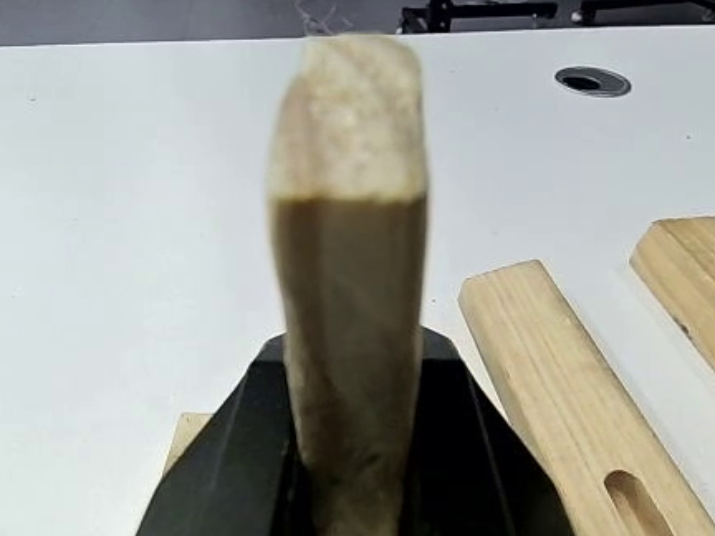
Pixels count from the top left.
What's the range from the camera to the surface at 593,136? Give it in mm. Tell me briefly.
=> Roughly 303 millimetres.
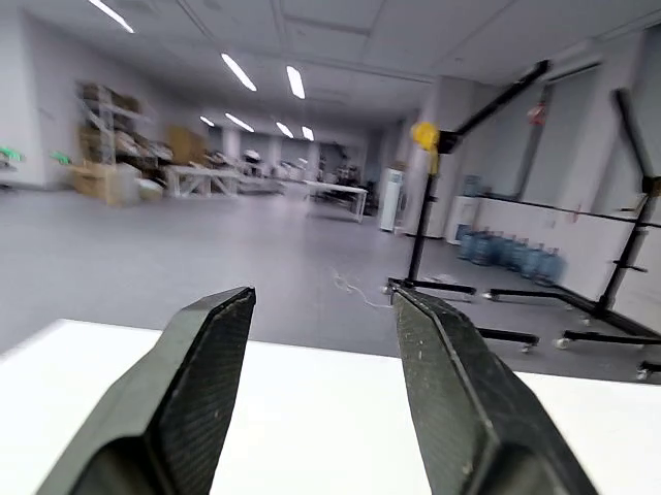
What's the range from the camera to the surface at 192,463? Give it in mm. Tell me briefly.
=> Roughly 61 millimetres.
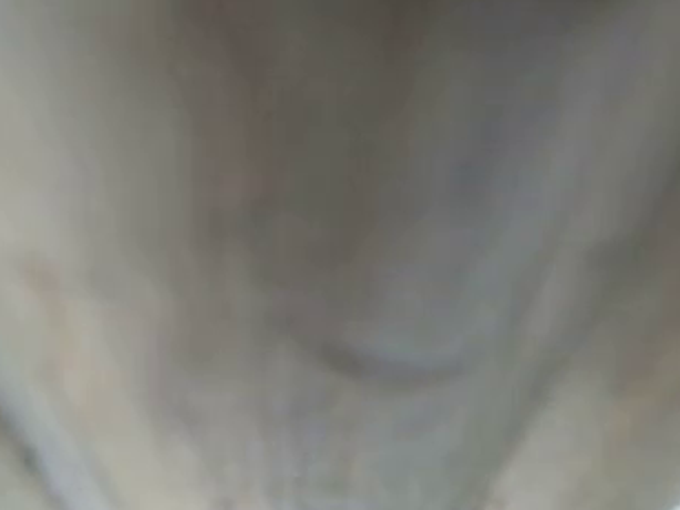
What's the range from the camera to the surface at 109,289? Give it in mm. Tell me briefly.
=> Roughly 42 millimetres.
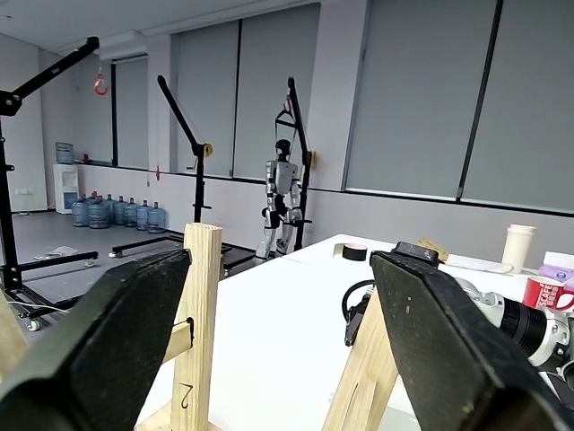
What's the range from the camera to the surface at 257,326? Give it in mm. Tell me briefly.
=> Roughly 510 millimetres.
